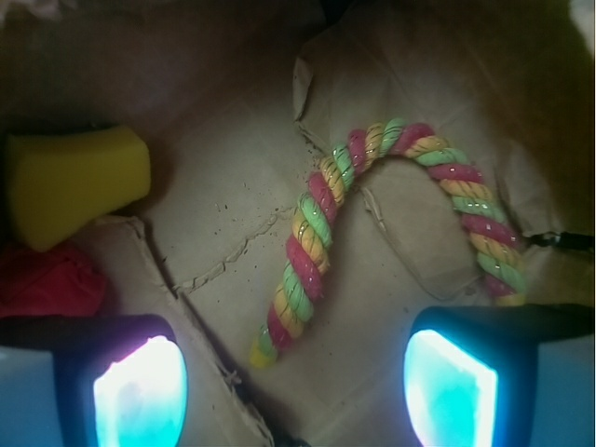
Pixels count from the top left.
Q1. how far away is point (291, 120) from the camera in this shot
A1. 15.8 cm

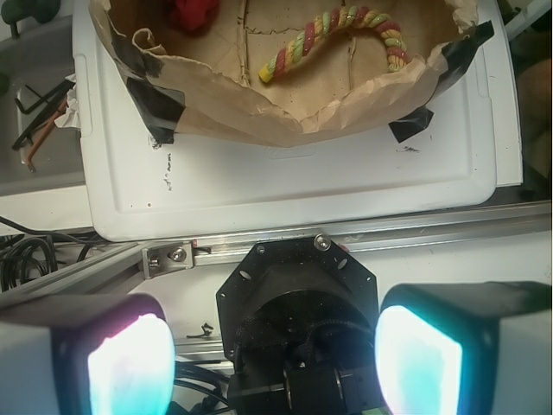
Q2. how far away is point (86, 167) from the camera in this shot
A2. 28.4 cm

